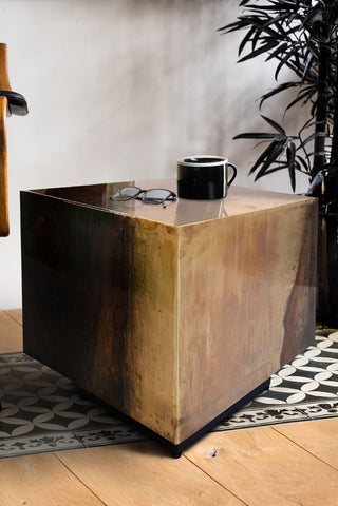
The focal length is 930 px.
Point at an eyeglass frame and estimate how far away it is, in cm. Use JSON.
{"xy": [144, 197], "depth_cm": 181.4}
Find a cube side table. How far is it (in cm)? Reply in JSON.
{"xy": [167, 296], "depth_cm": 162.8}
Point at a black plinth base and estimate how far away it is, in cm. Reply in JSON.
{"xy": [214, 422], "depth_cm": 182.3}
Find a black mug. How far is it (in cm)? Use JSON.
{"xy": [204, 177], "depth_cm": 182.6}
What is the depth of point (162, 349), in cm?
165.5
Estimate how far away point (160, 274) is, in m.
1.633
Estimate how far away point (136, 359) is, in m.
1.704
